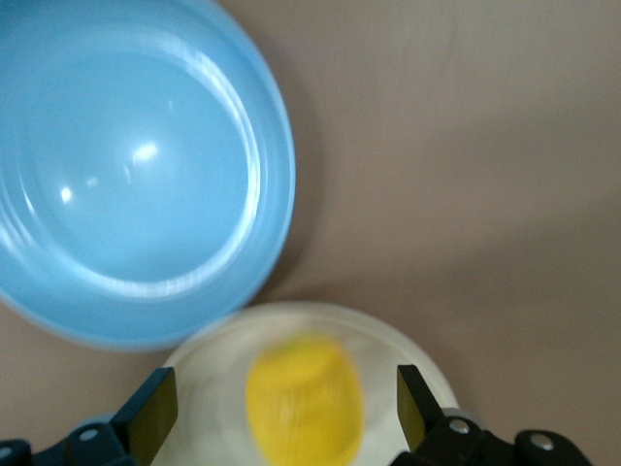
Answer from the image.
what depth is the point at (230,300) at 21.2 cm
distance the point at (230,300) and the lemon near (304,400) 6.7 cm
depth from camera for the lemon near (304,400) 19.4 cm
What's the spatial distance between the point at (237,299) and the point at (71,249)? 10.3 cm
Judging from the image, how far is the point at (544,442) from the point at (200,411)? 18.8 cm
